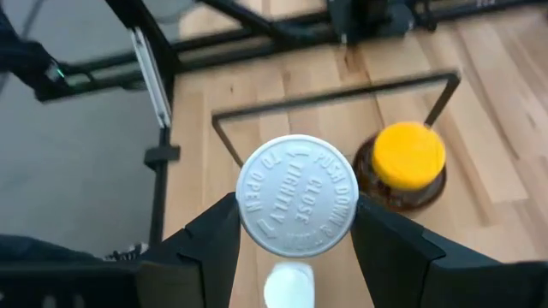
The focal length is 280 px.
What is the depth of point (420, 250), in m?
0.06
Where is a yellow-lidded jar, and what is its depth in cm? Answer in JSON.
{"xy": [398, 166], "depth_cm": 19.3}
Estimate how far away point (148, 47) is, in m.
0.44
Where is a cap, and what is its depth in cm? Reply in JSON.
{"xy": [297, 183], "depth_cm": 9.9}
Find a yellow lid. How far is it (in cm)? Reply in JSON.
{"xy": [408, 148], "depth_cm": 19.7}
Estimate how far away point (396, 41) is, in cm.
47.0
